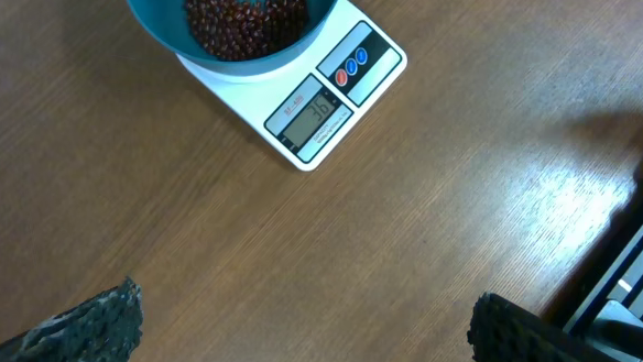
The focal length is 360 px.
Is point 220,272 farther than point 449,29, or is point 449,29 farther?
point 449,29

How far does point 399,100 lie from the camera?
0.359 metres

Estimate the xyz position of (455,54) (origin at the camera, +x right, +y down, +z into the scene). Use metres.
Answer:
(0.136, -0.129, 0.368)

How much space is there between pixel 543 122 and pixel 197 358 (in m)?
0.403

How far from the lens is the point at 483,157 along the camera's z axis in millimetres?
355

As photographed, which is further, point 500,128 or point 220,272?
point 500,128

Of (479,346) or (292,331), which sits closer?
(479,346)

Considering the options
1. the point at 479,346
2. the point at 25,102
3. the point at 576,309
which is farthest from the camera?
the point at 25,102

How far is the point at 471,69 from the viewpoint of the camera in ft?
1.202

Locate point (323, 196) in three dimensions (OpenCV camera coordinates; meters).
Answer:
(0.001, 0.015, 0.343)

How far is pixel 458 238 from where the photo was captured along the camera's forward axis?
343 millimetres

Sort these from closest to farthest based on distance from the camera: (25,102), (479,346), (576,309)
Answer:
(479,346) → (576,309) → (25,102)

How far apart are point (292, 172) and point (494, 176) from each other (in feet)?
0.649

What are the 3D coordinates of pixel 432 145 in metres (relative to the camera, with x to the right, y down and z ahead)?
(0.108, -0.035, 0.354)

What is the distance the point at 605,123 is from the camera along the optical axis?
0.365 m

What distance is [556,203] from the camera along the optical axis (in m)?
0.352

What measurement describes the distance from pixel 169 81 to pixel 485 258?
0.353 meters

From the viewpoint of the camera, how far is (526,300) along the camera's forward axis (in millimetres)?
339

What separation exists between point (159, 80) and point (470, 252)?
13.68 inches

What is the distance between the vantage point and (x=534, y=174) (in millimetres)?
355

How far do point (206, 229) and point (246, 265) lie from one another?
0.051 m

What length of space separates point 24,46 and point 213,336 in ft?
1.132

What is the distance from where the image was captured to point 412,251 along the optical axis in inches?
13.38
